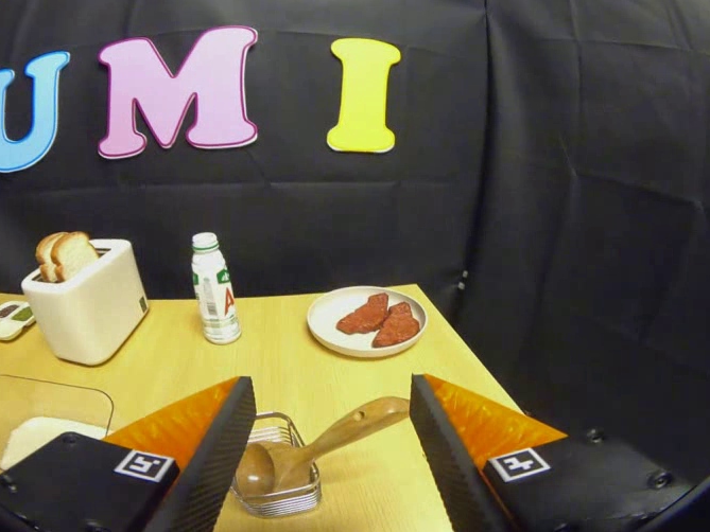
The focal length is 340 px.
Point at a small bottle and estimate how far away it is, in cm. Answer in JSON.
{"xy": [211, 282], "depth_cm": 50.6}
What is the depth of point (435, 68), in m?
0.792
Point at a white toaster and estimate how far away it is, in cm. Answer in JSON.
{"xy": [89, 311], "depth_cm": 41.7}
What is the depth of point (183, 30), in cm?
61.0
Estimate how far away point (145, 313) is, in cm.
61.2
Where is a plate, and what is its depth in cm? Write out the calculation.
Pixel: (329, 308)
Opposite edges: (308, 322), (427, 322)
Size in the image = 427 - 308 = 119 px
Actual size ≈ 21.1 cm
Distance = focal length × actual size / size in the image = 340 × 21.1 / 119 = 60.3 cm
